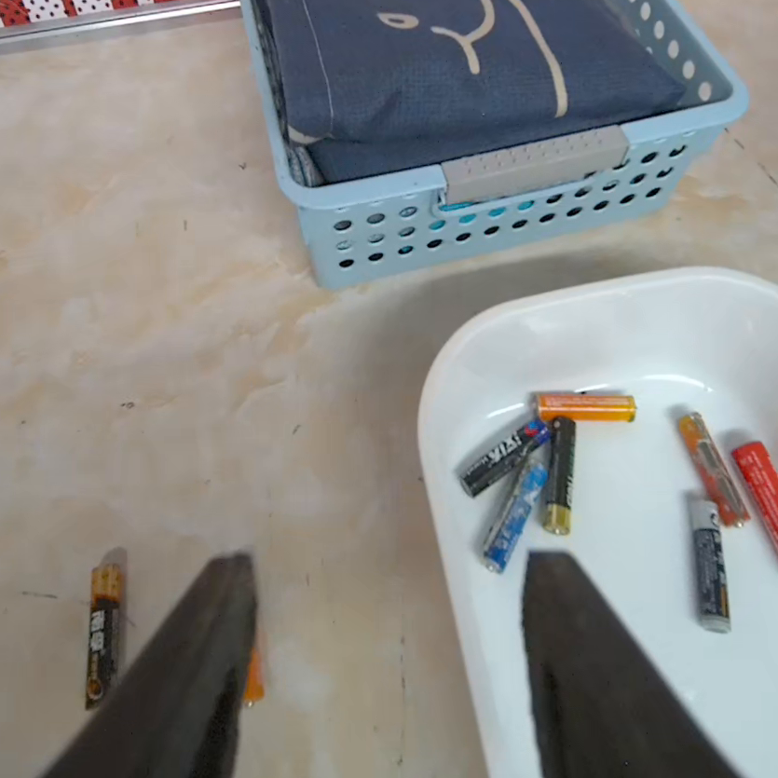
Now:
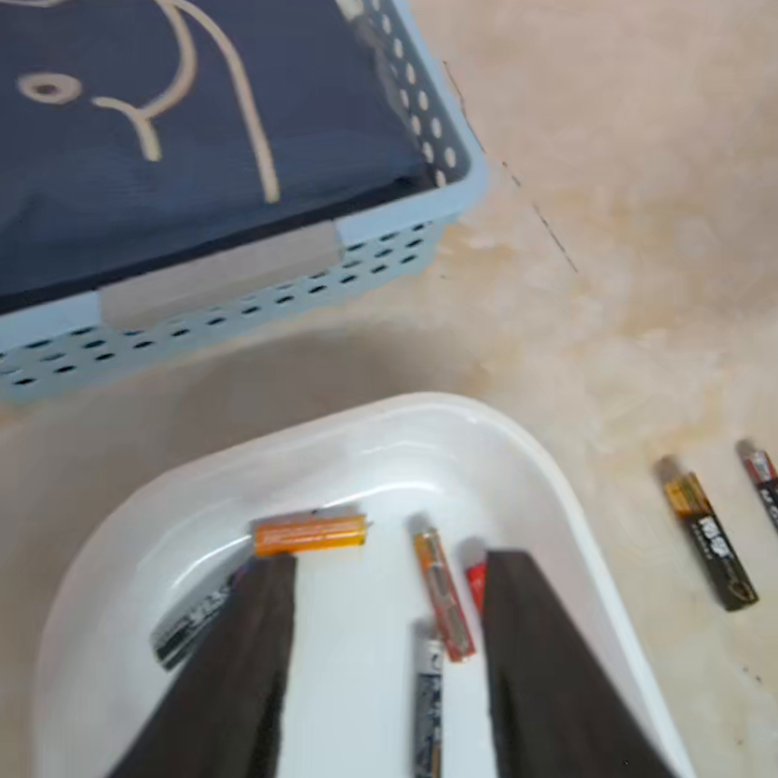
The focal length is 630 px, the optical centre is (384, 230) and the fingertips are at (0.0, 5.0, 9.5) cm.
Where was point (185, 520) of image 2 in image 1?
[479, 378]
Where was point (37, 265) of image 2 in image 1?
[383, 156]
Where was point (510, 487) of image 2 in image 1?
out of view
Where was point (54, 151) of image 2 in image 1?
[408, 61]
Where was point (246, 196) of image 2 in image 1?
[542, 108]
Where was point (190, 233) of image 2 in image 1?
[496, 139]
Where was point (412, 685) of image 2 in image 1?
[690, 540]
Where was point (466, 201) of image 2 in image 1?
[730, 116]
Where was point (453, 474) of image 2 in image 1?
[713, 369]
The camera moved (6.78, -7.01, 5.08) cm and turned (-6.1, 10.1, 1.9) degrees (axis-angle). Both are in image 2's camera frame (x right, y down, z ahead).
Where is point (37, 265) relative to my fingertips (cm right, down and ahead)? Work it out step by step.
In image 1: (383, 156)
Lens distortion: small
Without the rotation = (383, 156) rotated by (6.1, -10.1, -1.9) degrees = (266, 87)
Shift in x = 266 - 37 = 229 px
Pixels from centre = 266 - 384 = -118 px
Depth = (focal length * move right - pixels from centre * move ahead) / shift = (630 * 6.78 - (-118) * 5.08) / 229 = (4271.4 - (-599.44)) / 229 = 4870.84 / 229 = 21.3 cm
Right of the camera = (x - centre x) * depth / focal length = (37 - 384) * 21.3 / 630 = -11.7 cm
Down from the camera = (y - centre y) * depth / focal length = (265 - 230) * 21.3 / 630 = 1.2 cm
Offset = (right, down, depth) - fingertips = (-11.7, 1.2, 21.3) - (0.0, 5.0, 9.5) = (-11.7, -3.8, 11.8) cm
Would closing now pinch that exact spot? no
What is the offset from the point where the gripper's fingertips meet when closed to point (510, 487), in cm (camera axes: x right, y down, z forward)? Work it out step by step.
In image 1: out of view, so can't triangulate
Depth by eye ~ 23.4 cm
Right of the camera ~ 4.7 cm
Down from the camera ~ 8.9 cm
Offset = (right, down, depth) - fingertips = (4.7, 8.9, 23.4) - (0.0, 5.0, 9.5) = (4.7, 3.9, 13.9) cm
Would closing now pinch that exact spot? no
